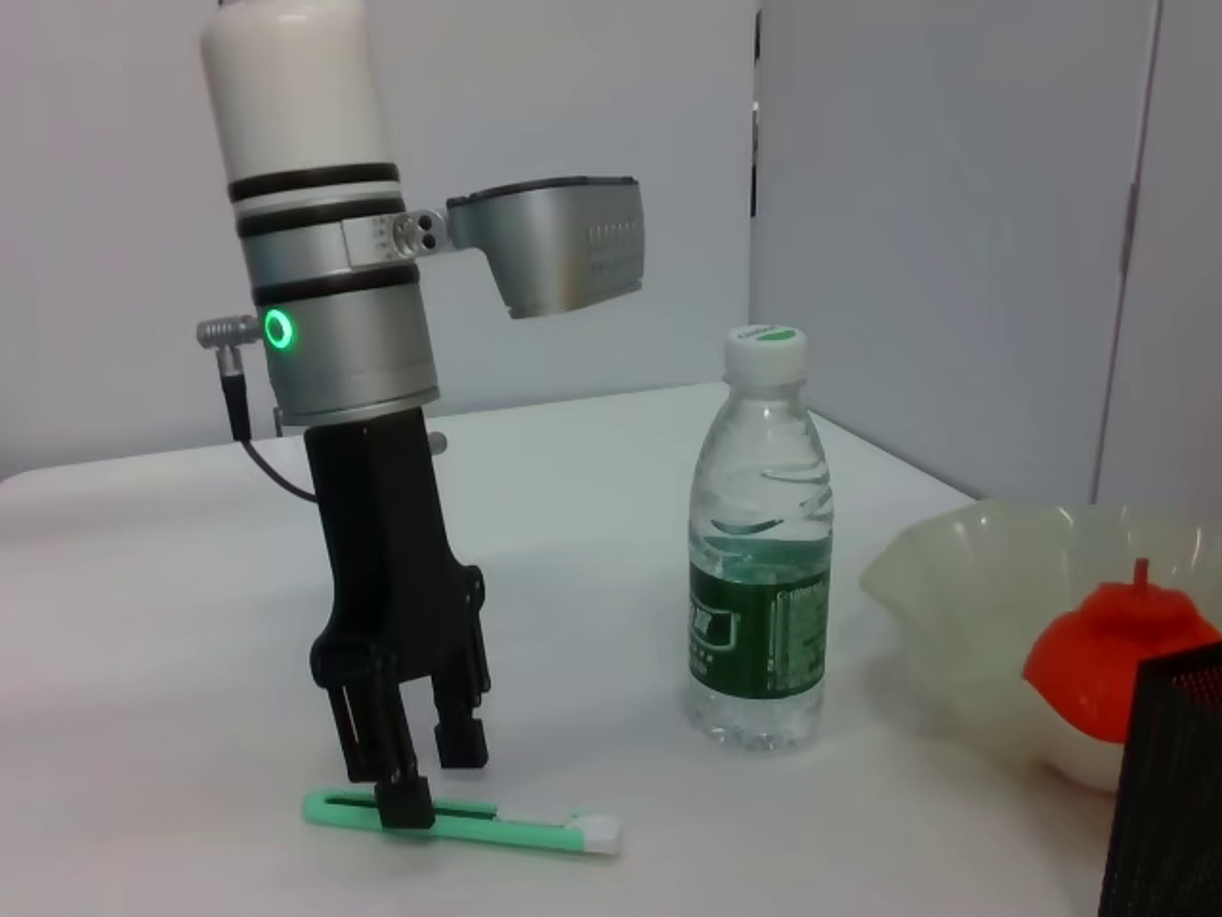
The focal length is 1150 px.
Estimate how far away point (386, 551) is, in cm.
39.1
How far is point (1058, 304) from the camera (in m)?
0.676
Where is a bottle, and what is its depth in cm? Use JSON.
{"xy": [760, 545], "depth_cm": 46.4}
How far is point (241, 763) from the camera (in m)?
0.500
